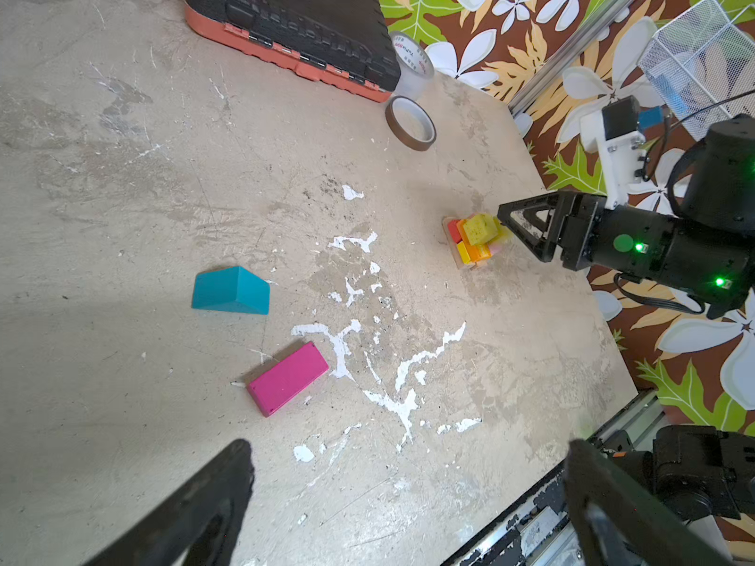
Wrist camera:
On which side of the gripper's jaws does the teal roof block at column 232, row 291 appear in the photo, left or right?
a) left
b) right
=> a
In this photo, is the gripper on the left or the right side of the magenta block at column 289, row 378?
a) left
b) right
=> b
What vertical direction in the picture is the magenta block at column 289, row 378 from the teal roof block at column 232, row 291, up or down?
a) down
b) up
=> a
